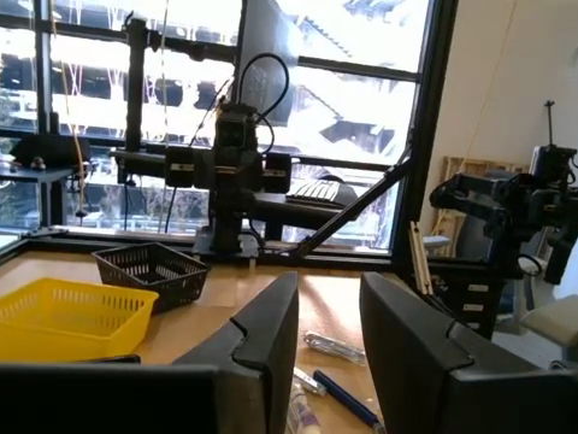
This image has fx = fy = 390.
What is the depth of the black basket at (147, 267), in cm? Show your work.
Physical span ~ 17.5 cm
Opposite edges: (96, 252), (198, 296)
Span in the image = sqrt((198 - 96)**2 + (296 - 252)**2) = 111 px
Depth = focal length * physical span / span in the image = 390 * 17.5 / 111 = 61.5 cm
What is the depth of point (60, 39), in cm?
259.0
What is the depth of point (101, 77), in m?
2.682
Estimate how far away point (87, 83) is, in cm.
267.9
